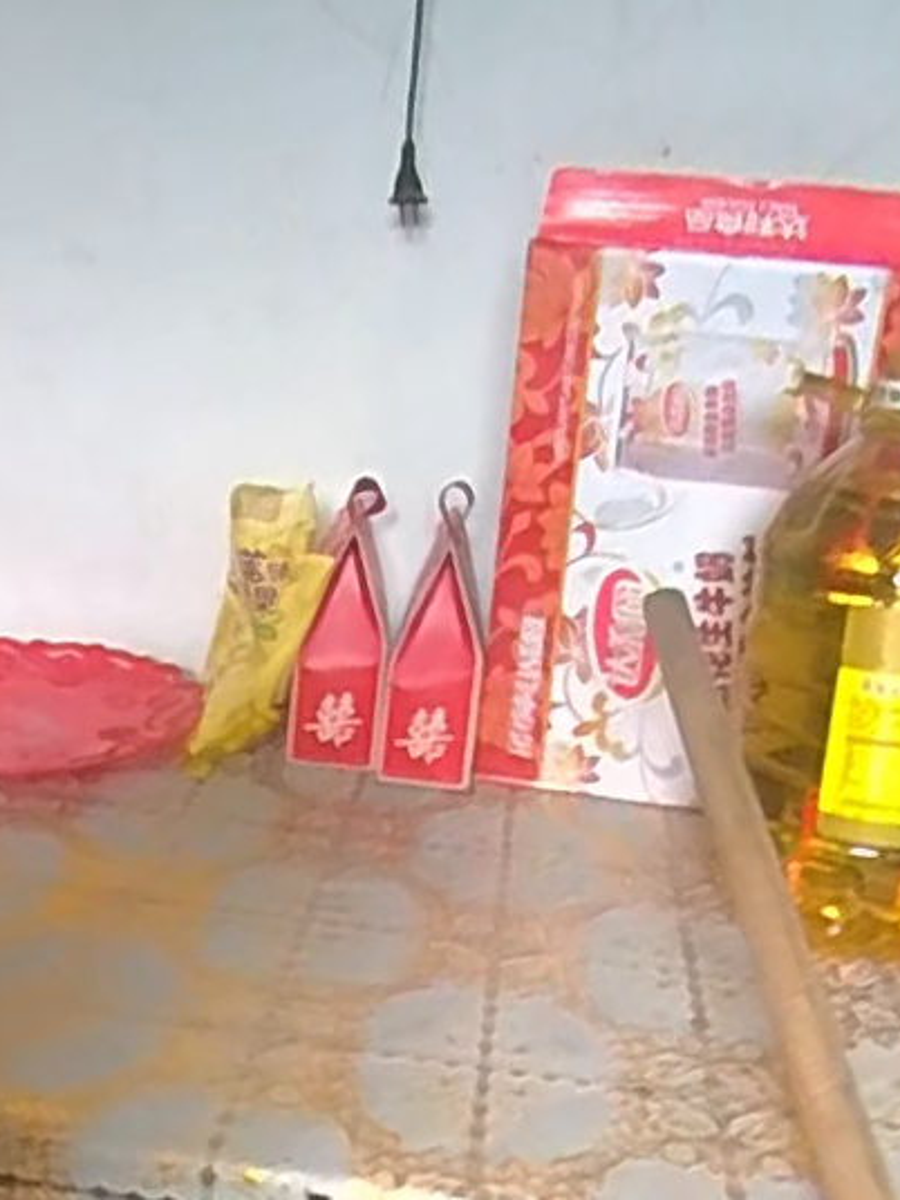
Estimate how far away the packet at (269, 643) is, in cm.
103.6
